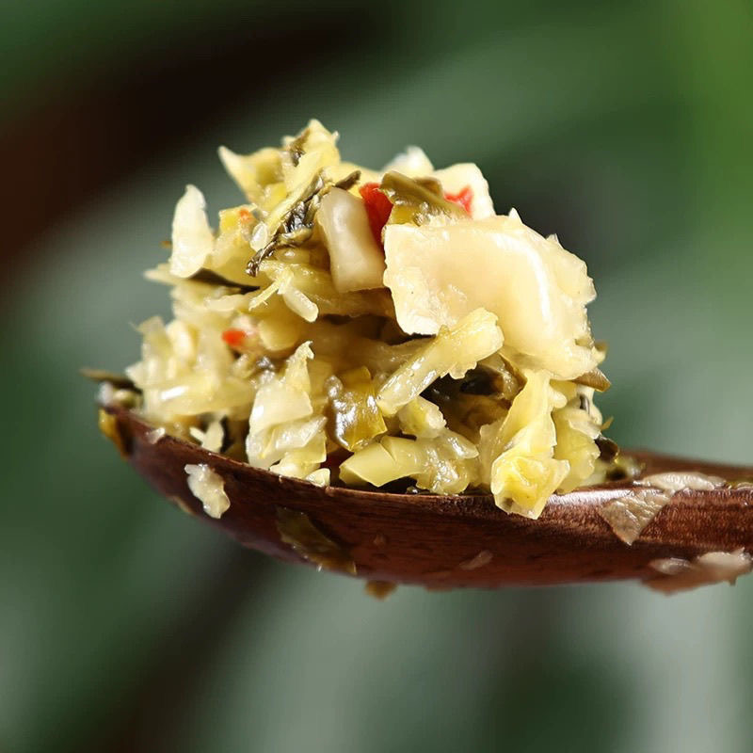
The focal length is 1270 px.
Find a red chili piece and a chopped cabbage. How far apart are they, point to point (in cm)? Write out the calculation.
Red chili piece: at (376, 208), depth ≈ 13.7 cm
Chopped cabbage: at (375, 331), depth ≈ 14.2 cm
Difference across the image ≈ 1.3 cm
Depth difference = 14.2 − 13.7 = 0.5 cm
Total distance = √(difference across the image² + depth difference²) = √(1.3² + 0.5²) = 1.4 cm
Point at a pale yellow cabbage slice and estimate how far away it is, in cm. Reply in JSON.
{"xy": [495, 285], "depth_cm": 13.0}
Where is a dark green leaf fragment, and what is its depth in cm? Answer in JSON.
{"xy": [417, 200], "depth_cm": 13.4}
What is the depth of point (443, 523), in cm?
13.7
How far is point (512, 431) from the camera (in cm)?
13.2
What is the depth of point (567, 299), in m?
0.13
